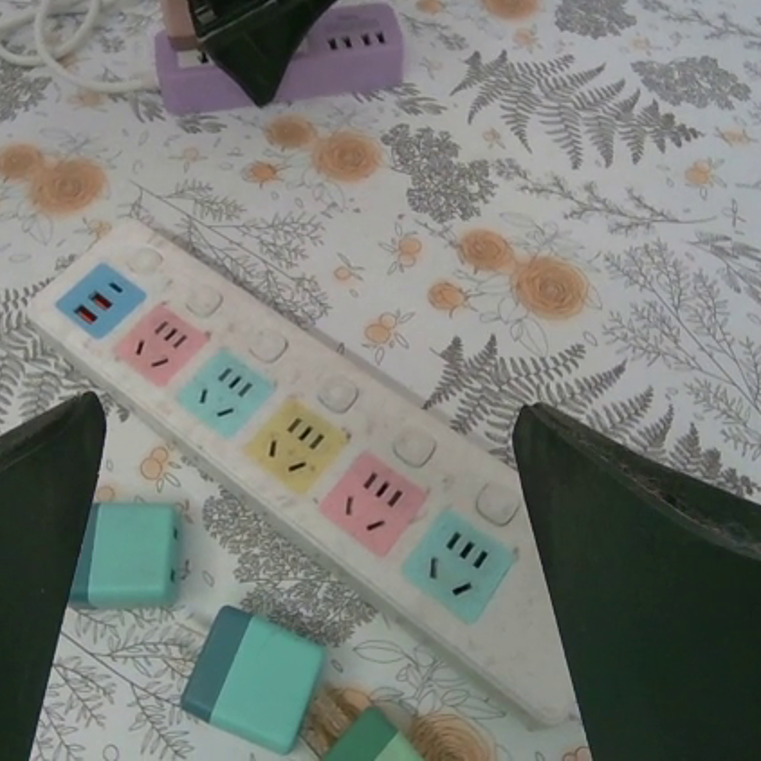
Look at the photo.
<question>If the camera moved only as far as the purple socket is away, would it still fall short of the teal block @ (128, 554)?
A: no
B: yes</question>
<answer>A: no</answer>
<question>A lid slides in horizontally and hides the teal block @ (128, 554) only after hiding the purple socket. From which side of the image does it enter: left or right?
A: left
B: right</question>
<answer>B: right</answer>
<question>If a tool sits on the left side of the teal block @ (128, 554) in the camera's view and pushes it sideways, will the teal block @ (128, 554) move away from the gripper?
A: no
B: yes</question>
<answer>A: no</answer>
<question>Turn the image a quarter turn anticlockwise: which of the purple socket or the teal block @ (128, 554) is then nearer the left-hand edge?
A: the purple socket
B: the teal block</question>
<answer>A: the purple socket</answer>
